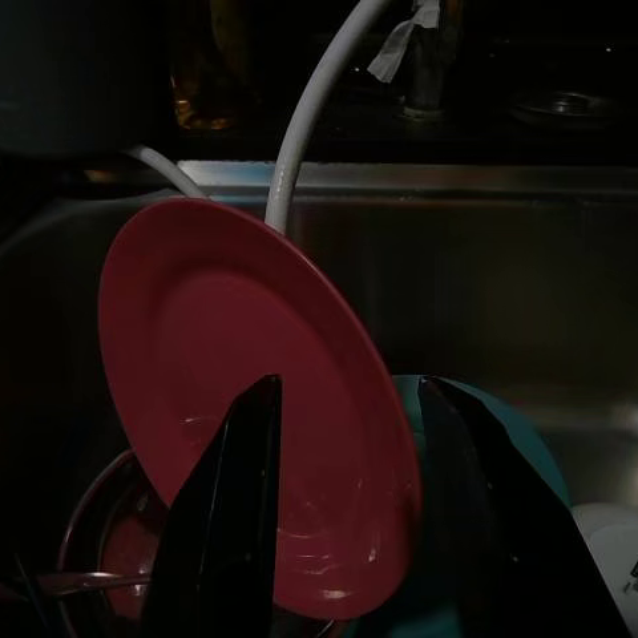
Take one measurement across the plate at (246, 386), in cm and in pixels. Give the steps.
Real span: about 19.5 cm
Endpoints: (149, 207), (369, 610)
Apparent span = sqrt((369 - 149)^2 + (610 - 207)^2) = 459 px
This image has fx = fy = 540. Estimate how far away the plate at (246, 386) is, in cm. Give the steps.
Depth = focal length * real span / apparent span = 540 * 19.5 / 459 = 22.9 cm
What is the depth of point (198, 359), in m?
0.282
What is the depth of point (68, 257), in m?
0.348
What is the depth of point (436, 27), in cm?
34.4
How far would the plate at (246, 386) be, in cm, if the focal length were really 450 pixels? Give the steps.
Depth = focal length * real span / apparent span = 450 * 19.5 / 459 = 19.1 cm
